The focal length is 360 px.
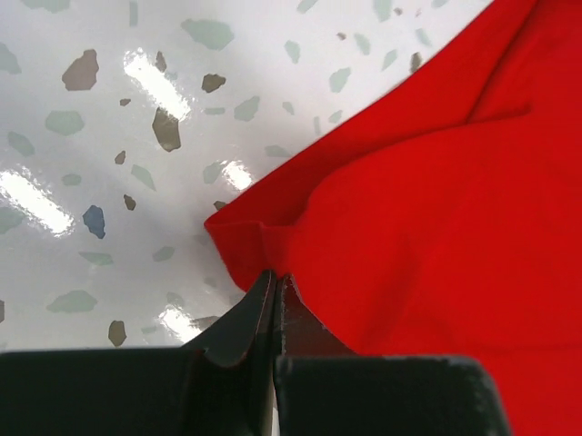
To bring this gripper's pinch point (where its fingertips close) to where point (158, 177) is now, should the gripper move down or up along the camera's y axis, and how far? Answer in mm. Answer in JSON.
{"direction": "up", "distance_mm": 46}

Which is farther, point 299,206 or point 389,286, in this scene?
point 389,286

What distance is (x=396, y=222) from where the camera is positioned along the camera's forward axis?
8.71 inches

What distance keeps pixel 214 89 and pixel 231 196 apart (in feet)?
0.18

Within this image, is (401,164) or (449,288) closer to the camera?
(401,164)

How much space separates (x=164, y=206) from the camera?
17.7 cm

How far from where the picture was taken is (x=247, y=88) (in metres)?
0.18

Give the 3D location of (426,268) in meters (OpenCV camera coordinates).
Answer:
(0.086, 0.031, 0.232)

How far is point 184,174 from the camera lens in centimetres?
17.9

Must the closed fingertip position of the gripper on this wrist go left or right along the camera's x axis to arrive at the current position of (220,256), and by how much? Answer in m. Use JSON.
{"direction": "left", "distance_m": 0.033}

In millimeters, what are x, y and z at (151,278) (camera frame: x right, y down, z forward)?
(-74, 29, 180)

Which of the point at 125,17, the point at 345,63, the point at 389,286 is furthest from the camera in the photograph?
the point at 389,286

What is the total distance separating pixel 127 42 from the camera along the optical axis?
0.16m

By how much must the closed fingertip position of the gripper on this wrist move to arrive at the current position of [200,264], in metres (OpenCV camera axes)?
(-0.043, -0.001, 0.040)

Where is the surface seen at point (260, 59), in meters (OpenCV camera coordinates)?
(-0.019, -0.084, 0.184)

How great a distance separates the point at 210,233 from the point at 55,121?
0.09 metres

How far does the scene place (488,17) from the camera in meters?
0.23

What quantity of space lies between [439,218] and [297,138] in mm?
109

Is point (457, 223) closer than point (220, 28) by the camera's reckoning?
No

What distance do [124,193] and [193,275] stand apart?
54 millimetres

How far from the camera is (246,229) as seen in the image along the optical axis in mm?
178

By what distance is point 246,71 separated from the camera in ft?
0.60

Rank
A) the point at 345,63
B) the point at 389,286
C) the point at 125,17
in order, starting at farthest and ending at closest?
the point at 389,286, the point at 345,63, the point at 125,17

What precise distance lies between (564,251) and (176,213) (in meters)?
0.28

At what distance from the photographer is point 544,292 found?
10.72 inches

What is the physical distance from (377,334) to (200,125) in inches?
6.52

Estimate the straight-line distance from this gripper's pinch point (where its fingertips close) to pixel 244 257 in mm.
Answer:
44
